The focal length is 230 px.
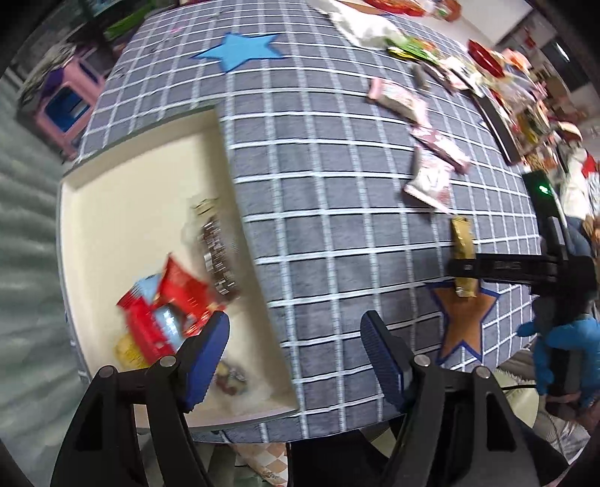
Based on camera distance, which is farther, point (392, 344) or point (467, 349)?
point (467, 349)

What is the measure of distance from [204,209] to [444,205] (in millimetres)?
245

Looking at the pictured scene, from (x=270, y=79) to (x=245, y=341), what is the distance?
290 millimetres

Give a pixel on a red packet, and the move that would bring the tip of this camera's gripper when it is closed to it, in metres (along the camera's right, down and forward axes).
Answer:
(144, 326), offset (-0.128, 0.027, 0.028)

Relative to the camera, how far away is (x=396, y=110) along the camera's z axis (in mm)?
231

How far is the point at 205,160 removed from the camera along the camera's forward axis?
7.91 inches

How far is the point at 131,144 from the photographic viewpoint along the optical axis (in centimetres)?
17.5

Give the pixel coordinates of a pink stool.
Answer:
(68, 105)

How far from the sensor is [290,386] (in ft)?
0.572

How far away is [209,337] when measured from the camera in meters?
0.085

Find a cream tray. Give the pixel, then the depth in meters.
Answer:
(124, 195), 0.188 meters

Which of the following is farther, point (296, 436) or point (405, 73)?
point (405, 73)

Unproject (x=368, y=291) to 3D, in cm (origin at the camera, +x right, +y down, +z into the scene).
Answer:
(6.9, 3.6, 21.0)

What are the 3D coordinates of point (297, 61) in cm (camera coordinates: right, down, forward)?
(0.2, -25.5, 22.6)

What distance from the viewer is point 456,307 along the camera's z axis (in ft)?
0.722

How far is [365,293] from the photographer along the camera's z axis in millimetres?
209

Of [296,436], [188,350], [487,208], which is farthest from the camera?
[487,208]

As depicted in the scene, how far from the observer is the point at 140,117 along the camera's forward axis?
0.647 ft

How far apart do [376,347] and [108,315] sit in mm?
248

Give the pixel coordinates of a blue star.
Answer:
(240, 49)

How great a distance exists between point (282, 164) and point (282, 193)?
31 millimetres
